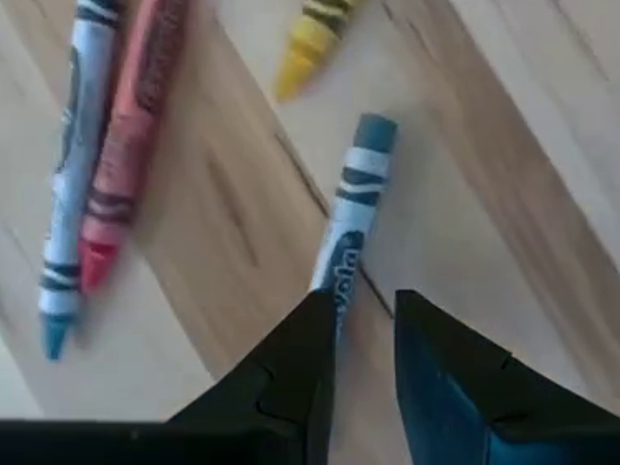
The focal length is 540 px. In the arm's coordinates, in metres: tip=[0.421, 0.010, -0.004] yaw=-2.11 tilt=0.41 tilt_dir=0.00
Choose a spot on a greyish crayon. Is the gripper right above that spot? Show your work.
Greyish crayon: at (351, 220)
Going straight down, the gripper lands at: (371, 314)
Gap right in the picture: about -0.003 m
Gap up in the picture: about 0.020 m
Picture right, in the arm's axes = (cos(yaw), sin(yaw)) = (cos(-2.11), sin(-2.11)) = (-0.513, -0.858)
Picture up, in the arm's axes = (-sin(yaw), cos(yaw)) = (0.858, -0.513)
Move = gap right * picture right + gap up * picture up = -0.003 * (-0.513, -0.858) + 0.020 * (0.858, -0.513) = (0.019, -0.008) m
Target = tip + move = (0.421, 0.010) + (0.019, -0.008) = (0.440, 0.002) m
Distance to move = sqrt(0.019^2 + (-0.008)^2) = 0.021 m
Lined up (within 0.02 m)? 0.021 >= 0.02, so no
